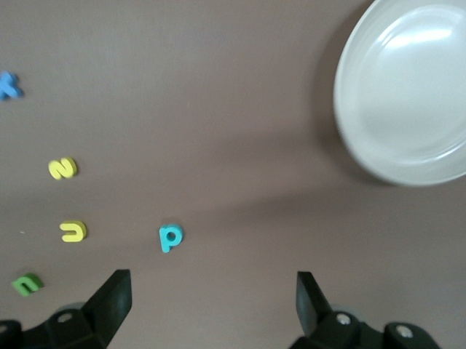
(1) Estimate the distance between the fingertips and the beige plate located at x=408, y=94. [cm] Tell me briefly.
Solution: Approximately 26.2 cm.
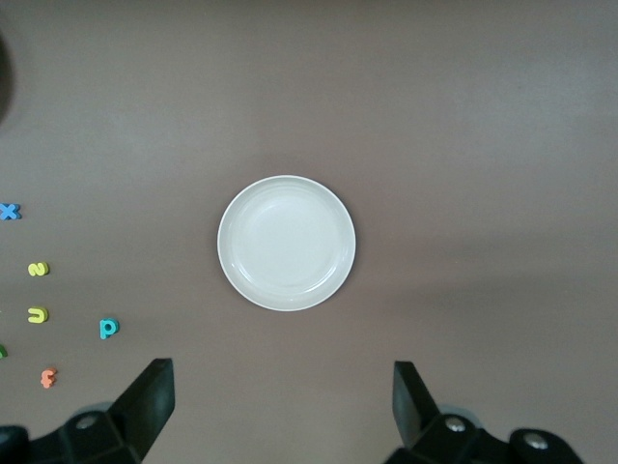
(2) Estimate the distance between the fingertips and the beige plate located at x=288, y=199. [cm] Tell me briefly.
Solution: Approximately 39.7 cm.
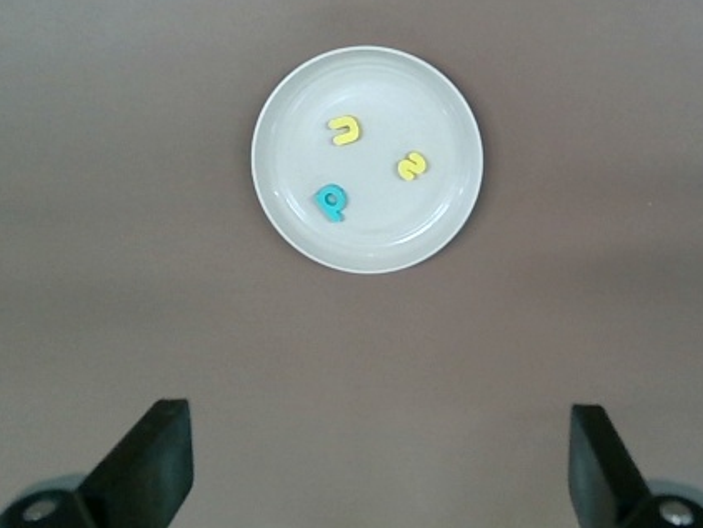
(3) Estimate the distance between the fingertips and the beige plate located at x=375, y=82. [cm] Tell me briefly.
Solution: Approximately 42.2 cm.
